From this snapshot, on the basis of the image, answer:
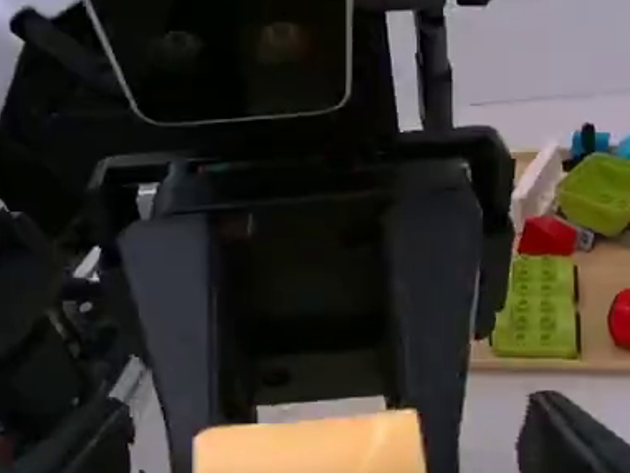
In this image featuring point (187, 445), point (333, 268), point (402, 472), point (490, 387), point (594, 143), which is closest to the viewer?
point (402, 472)

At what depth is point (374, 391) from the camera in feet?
0.522

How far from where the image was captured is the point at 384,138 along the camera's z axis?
0.153 meters

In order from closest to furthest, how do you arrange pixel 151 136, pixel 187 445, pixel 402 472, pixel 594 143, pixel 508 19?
pixel 402 472 < pixel 187 445 < pixel 151 136 < pixel 594 143 < pixel 508 19

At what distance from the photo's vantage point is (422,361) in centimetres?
11.6

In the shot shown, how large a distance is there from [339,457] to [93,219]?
87 millimetres

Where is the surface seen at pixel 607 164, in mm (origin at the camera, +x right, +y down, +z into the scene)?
(248, -61, 542)

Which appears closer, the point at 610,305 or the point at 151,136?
the point at 151,136

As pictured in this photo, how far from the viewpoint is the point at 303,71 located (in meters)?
0.117

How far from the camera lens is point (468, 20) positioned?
2.336 feet

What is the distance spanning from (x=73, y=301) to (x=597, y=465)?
1.719 ft

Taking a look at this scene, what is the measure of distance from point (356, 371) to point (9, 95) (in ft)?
0.547

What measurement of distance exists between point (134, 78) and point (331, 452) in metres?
0.073

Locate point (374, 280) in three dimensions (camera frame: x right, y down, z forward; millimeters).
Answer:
(13, 10, 146)

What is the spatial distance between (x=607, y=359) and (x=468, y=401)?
3.89 inches

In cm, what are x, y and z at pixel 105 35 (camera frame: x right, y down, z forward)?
(-3.6, -3.4, 10.8)

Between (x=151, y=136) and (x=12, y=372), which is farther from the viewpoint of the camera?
(x=12, y=372)

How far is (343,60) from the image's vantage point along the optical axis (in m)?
0.115

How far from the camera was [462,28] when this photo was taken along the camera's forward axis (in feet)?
2.364

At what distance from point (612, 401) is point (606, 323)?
6.5 centimetres

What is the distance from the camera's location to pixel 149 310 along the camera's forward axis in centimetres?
12.3

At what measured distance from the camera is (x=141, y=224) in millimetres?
134

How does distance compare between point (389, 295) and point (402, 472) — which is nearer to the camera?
point (402, 472)
